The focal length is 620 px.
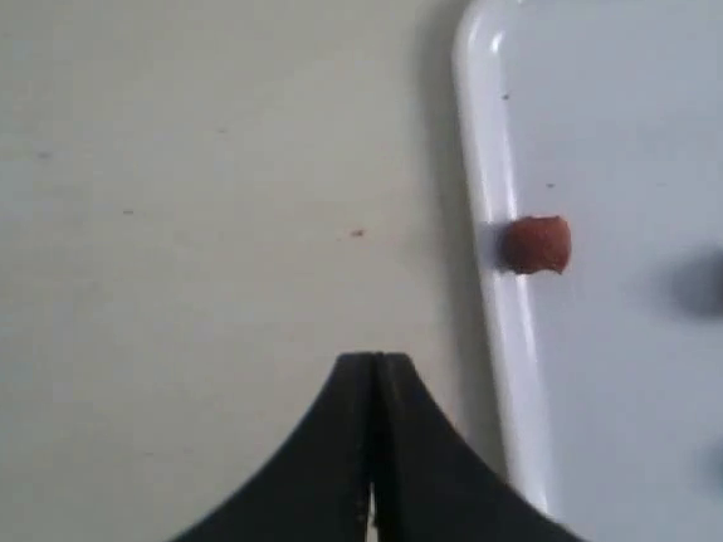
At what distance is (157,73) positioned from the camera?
263 mm

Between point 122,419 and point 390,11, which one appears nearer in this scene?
point 390,11

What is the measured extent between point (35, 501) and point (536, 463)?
0.721 feet

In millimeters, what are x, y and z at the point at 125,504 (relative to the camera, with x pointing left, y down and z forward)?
(103, 102, 282)

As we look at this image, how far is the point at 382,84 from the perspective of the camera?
251mm

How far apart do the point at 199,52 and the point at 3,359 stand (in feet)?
0.527

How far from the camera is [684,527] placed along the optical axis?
251 mm

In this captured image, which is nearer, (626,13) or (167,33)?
(626,13)

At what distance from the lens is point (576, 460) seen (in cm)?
25.5

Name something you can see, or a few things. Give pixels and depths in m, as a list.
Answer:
- rim date [535,244]: 0.228 m

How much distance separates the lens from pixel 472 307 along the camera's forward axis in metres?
0.254

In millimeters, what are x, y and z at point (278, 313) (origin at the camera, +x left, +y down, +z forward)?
(35, 18, 265)

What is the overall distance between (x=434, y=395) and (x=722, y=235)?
0.129 m

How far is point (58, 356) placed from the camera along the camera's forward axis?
27.9 centimetres

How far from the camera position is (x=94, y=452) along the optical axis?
281 millimetres

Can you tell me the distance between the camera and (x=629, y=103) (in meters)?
0.237

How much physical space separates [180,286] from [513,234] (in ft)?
0.465

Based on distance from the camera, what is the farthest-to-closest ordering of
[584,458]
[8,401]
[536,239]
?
[8,401], [584,458], [536,239]
